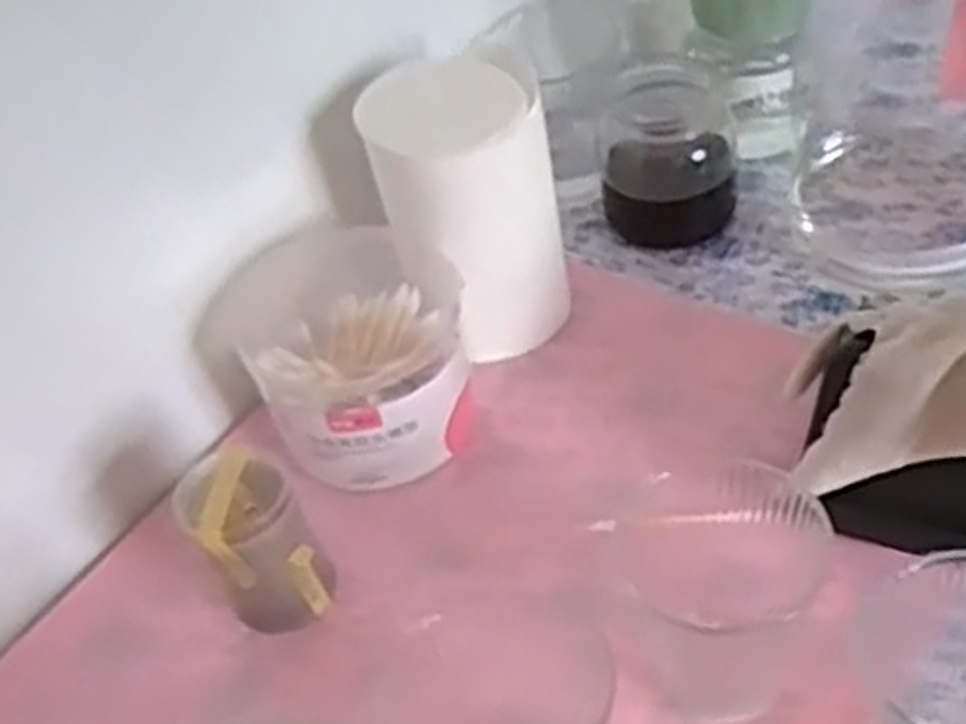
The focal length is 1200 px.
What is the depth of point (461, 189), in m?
0.540
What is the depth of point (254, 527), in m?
0.481
